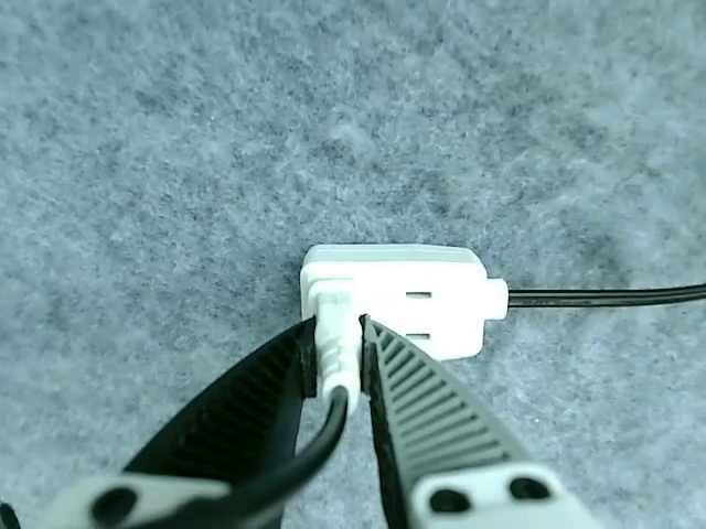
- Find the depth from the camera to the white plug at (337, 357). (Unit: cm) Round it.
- Roughly 11 cm.
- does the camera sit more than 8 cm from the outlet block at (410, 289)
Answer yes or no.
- Yes.
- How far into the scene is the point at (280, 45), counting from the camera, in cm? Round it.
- Roughly 12 cm.
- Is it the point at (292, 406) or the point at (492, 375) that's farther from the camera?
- The point at (492, 375).
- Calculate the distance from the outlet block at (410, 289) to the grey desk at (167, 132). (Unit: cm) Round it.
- Roughly 7 cm.
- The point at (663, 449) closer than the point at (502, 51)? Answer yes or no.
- No.
